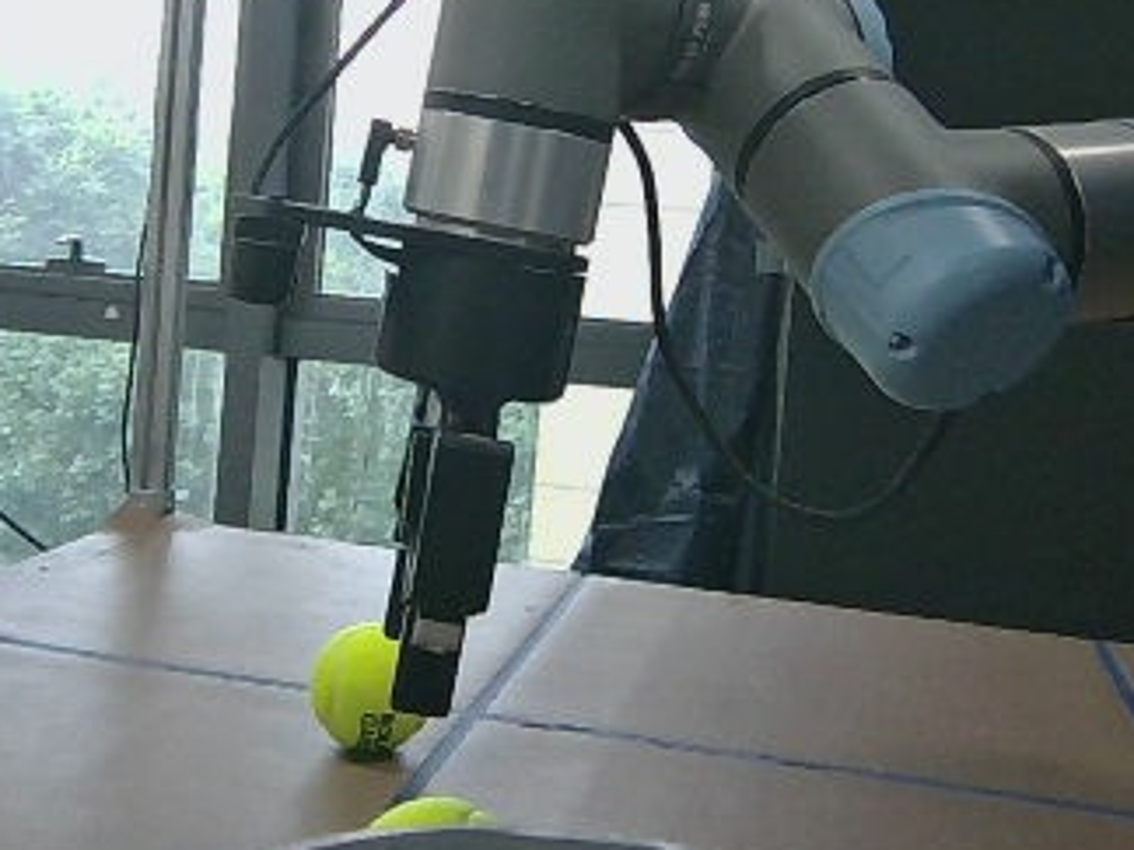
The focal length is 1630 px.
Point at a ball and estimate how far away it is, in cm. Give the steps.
Pixel: (355, 666)
Edge pixels: (339, 630), (381, 756)
Apparent span = sqrt((381 - 339)^2 + (756 - 630)^2) = 133 px
Real span ≈ 6.9 cm
Distance = focal length * real span / apparent span = 1630 * 6.9 / 133 = 84.6 cm
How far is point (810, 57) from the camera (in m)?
0.59
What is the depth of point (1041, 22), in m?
2.21
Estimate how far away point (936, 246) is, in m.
0.53
